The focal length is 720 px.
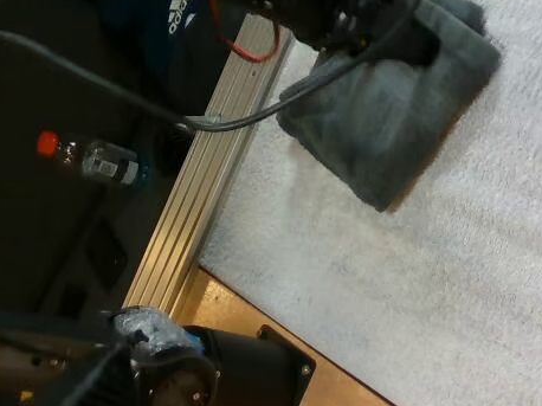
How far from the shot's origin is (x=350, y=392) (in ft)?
1.80

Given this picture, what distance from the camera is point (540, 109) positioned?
1.542 ft

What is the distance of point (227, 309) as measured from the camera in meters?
0.70

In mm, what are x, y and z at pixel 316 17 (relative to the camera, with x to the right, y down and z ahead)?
(32, -130, 510)

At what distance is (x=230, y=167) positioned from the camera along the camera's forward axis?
2.473ft

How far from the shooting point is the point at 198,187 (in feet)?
2.59

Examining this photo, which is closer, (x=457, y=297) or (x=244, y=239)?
(x=457, y=297)

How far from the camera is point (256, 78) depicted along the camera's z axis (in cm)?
75.5

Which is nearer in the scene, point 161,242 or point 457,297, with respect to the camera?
point 457,297

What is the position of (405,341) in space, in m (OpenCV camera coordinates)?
(0.098, 0.101, 0.519)

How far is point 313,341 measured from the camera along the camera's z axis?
59.7 cm

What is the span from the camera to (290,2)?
19.45 inches

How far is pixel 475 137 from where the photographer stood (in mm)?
510

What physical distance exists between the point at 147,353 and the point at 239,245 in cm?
22.5

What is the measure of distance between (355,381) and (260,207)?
21.3 cm

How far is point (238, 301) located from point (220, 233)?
3.21 inches

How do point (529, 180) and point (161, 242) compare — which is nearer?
point (529, 180)

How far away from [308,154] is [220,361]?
0.700 feet

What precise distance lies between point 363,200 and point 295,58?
209 mm

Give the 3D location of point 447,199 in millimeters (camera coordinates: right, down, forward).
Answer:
(129, -3, 519)

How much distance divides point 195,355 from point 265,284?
0.534 ft
